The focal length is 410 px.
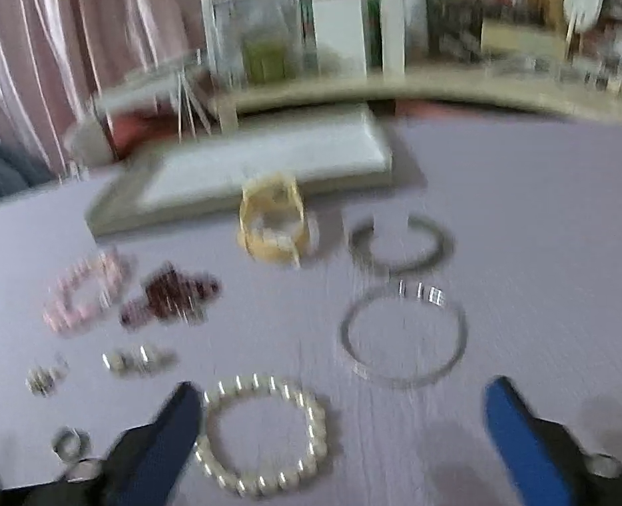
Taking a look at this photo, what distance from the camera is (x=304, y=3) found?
2.605ft

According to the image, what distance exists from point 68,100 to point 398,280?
122.8 centimetres

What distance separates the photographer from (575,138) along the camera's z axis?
424 mm

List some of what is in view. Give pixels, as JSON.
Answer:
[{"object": "pearl bracelet", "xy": [266, 451]}]

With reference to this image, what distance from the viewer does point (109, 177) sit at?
1.732ft

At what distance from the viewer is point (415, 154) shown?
42.1cm

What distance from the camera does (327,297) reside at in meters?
0.26

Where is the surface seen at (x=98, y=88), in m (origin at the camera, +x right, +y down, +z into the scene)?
(-0.633, -0.487, 1.027)

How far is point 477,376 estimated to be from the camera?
0.19 metres

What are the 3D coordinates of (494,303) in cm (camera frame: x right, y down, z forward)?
(11.1, 3.0, 23.1)

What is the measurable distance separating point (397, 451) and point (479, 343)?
0.261ft

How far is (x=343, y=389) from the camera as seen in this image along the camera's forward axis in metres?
0.20

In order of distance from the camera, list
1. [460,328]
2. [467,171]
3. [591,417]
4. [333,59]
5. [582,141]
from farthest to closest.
[333,59] → [582,141] → [467,171] → [460,328] → [591,417]

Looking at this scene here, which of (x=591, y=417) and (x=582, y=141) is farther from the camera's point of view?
(x=582, y=141)

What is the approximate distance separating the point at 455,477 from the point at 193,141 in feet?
1.58

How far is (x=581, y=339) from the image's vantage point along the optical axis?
195mm

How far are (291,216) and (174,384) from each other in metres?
0.17

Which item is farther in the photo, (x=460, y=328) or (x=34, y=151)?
(x=34, y=151)
